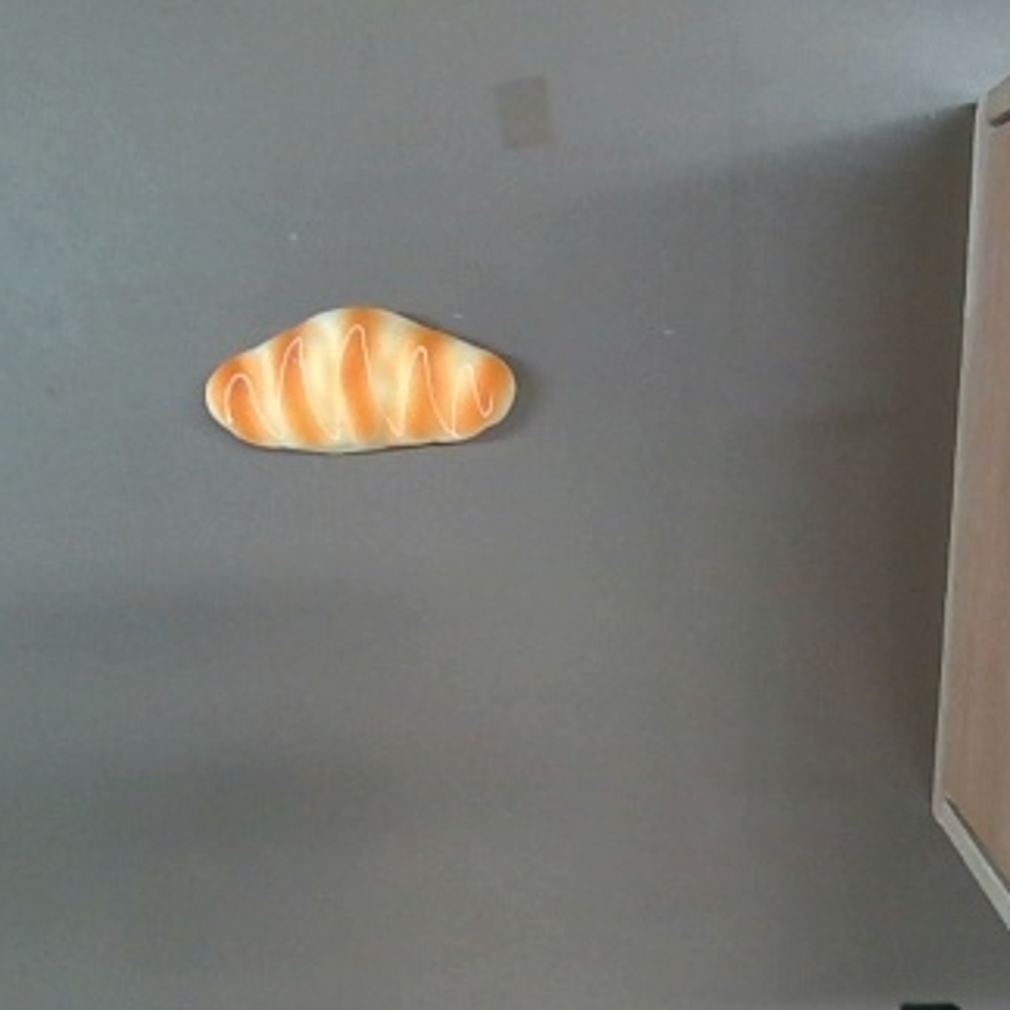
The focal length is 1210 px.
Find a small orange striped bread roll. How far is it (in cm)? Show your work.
Pixel: (350, 381)
Edge pixels: (210, 378), (512, 378)
Span in pixels = 512 - 210 = 302 px
True span ~ 13.4 cm
Depth = focal length * true span / span in pixels = 1210 * 13.4 / 302 = 53.7 cm
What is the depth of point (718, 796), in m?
0.60
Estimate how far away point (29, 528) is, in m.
0.58
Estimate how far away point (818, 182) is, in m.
0.55
